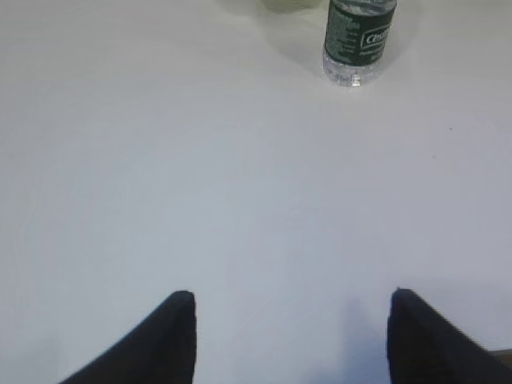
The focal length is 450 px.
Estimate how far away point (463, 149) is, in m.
0.424
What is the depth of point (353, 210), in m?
0.385
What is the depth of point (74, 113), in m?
0.434
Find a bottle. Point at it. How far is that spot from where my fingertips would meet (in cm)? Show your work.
Where the fingertips would meet: at (292, 322), depth ≈ 12.0 cm
Bottle: at (358, 27), depth ≈ 39.9 cm
Ahead = object depth - fingertip depth = 39.9 - 12.0 = 27.9 cm
Right of the fingertips ≈ 6.4 cm
Down from the fingertips ≈ -18.8 cm
Distance = √(ahead² + right² + down²) = √(27.9² + 6.4² + (-18.8)²) = 34.2 cm
